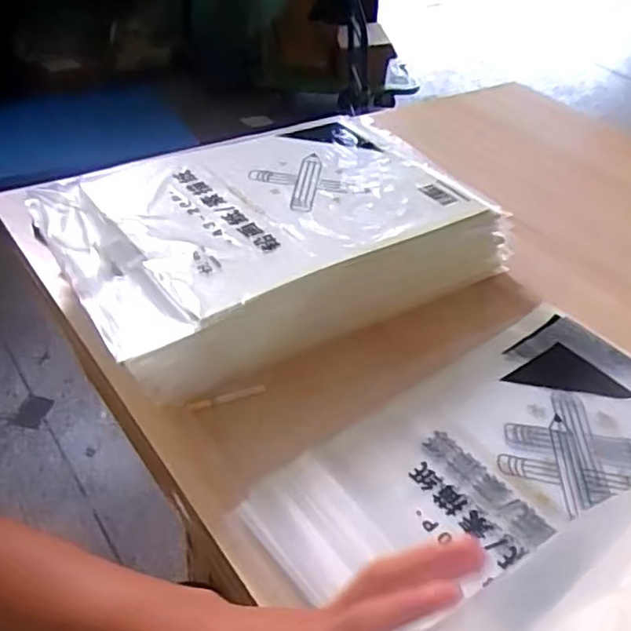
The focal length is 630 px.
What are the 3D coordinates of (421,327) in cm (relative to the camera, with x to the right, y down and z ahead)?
(12.8, 1.5, 75.5)

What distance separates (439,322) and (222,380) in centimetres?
28.3

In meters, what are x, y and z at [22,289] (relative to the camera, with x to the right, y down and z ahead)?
(-0.862, -0.075, 1.844)

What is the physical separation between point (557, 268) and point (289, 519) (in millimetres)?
547

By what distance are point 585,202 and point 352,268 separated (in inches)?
24.01

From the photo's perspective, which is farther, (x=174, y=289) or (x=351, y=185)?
(x=351, y=185)

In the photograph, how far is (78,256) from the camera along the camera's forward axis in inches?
26.78

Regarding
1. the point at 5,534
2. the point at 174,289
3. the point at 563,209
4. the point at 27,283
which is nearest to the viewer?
the point at 5,534

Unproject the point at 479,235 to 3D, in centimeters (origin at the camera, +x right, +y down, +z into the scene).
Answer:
(19.3, -9.5, 73.9)

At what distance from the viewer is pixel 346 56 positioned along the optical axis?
2.75 meters

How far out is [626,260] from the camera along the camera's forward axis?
41.25 inches

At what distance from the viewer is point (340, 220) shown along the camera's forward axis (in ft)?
2.37

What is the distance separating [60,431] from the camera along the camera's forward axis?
1.54 m

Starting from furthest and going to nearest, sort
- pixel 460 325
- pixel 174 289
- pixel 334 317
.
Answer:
pixel 460 325
pixel 334 317
pixel 174 289

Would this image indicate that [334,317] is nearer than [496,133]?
Yes

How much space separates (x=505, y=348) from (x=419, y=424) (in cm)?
17.1

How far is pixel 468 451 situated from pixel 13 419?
4.281 ft

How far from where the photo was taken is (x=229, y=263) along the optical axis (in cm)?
64.4

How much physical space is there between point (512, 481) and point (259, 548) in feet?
0.82

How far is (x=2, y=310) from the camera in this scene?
5.926 ft

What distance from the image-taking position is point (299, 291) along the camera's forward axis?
646mm

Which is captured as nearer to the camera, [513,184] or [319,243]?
[319,243]

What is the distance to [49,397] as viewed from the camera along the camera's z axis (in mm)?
1608
